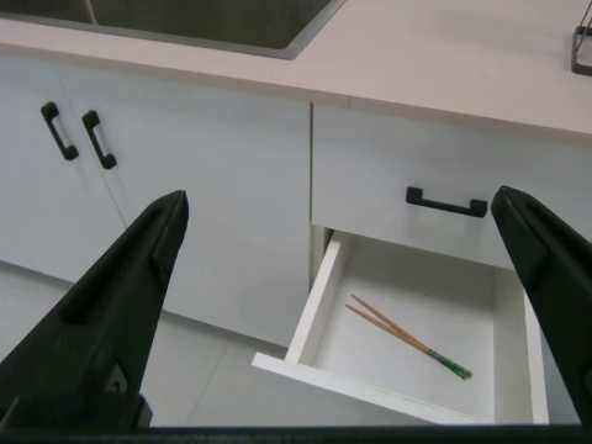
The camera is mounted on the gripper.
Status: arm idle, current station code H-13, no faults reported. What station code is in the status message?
Station code H-13
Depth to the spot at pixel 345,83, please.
48.2cm
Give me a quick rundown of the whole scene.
It's a kitchen-style counter with a light top, white cabinets and black handles, with part of a sink at the top left. A lower drawer is pulled out with a pair of wooden chopsticks with green ends inside. Dark gripper fingers show at the left and right edges.
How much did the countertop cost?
I can't tell the countertop's price from a photo.
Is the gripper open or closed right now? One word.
Open
